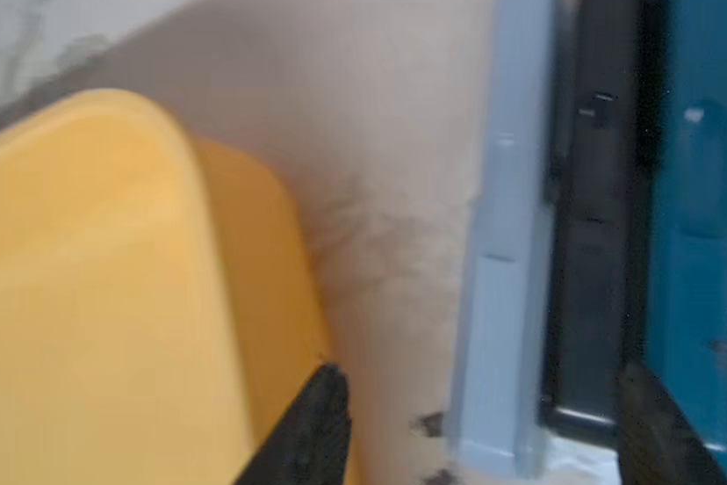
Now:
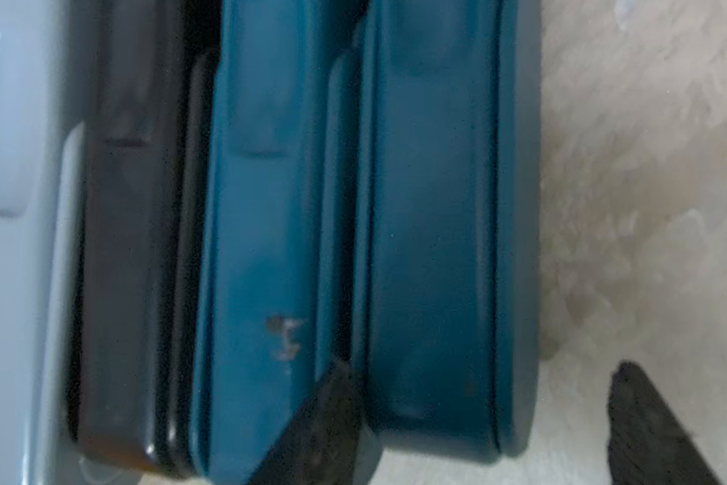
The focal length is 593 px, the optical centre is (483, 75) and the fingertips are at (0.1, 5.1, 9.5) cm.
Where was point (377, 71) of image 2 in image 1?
out of view
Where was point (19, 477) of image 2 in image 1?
[509, 436]
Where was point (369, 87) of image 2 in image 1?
out of view
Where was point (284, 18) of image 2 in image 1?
[720, 155]
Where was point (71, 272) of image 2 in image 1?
[547, 301]
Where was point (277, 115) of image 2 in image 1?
[715, 213]
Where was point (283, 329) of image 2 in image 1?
[722, 351]
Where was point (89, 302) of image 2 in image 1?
[566, 322]
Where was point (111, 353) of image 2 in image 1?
[585, 358]
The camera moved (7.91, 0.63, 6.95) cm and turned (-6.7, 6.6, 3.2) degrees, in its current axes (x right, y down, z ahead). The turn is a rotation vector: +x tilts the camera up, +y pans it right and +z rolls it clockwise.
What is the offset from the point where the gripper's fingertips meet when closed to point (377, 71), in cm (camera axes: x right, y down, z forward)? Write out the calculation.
Same point in image 1: out of view, so can't triangulate
Estimated depth ≈ 9.9 cm
Right of the camera = (x - centre x) * depth / focal length = (377 - 483) * 9.9 / 593 = -1.8 cm
Down from the camera = (y - centre y) * depth / focal length = (71 - 75) * 9.9 / 593 = -0.1 cm
Offset = (right, down, depth) - fingertips = (-1.8, -0.1, 9.9) - (0.1, 5.1, 9.5) = (-1.9, -5.2, 0.4) cm
Between the fingers? no
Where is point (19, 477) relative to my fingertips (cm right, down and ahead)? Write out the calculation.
Same point in image 1: (509, 436)
Lens distortion: small
Without the rotation = (509, 436) rotated by (6.7, -6.6, -3.2) degrees = (458, 347)
Parallax in x = 458 - 19 = 439 px
Pixels from centre = 458 - 483 = -25 px
Depth = (focal length * move right - pixels from centre * move ahead) / parallax = (593 * 7.91 - (-25) * 6.95) / 439 = (4690.63 - (-173.75)) / 439 = 4864.38 / 439 = 11.1 cm
Right of the camera ≈ -8.7 cm
Down from the camera ≈ 7.0 cm
Offset = (right, down, depth) - fingertips = (-8.7, 7.0, 11.1) - (0.1, 5.1, 9.5) = (-8.8, 1.9, 1.6) cm
Between the fingers? no
